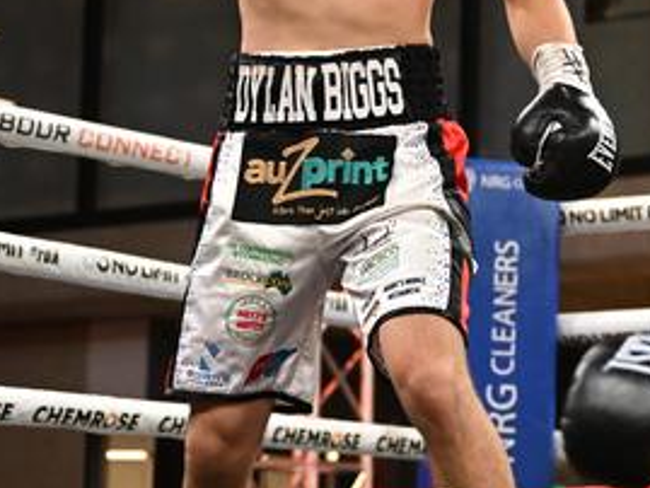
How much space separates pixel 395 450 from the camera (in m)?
4.18

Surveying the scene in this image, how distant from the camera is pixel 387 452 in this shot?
4198 millimetres

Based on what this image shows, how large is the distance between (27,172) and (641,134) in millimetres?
3418

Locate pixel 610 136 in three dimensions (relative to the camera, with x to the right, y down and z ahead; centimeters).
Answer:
(37, -14, 299)

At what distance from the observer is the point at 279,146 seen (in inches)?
118

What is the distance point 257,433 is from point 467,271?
35 centimetres

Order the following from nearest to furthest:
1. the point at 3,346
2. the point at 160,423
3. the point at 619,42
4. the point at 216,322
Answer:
the point at 216,322 → the point at 160,423 → the point at 619,42 → the point at 3,346

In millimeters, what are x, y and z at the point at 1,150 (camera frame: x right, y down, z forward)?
(-1658, -478, 12050)

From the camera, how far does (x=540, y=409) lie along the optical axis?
4.03m

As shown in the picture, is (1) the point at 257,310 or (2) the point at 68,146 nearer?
(1) the point at 257,310

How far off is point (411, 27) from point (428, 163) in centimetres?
19

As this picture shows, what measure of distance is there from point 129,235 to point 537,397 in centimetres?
744

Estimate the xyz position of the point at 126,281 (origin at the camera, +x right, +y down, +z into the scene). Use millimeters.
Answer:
(-331, 63, 3930)

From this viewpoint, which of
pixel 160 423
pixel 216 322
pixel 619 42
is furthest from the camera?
pixel 619 42

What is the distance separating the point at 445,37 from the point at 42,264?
7147 millimetres

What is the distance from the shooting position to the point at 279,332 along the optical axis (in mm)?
2993

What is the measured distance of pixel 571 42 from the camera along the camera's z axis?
3.16 m

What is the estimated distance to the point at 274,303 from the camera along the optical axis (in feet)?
9.79

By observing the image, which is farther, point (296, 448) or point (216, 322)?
point (296, 448)

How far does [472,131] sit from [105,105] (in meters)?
2.19

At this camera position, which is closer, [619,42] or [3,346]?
[619,42]

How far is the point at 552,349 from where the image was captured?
13.3ft

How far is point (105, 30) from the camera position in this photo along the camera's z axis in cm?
1183
